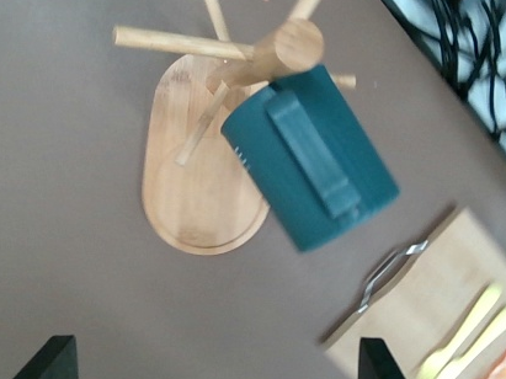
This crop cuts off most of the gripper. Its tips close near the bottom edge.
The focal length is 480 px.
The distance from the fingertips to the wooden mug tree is 13.8 inches.
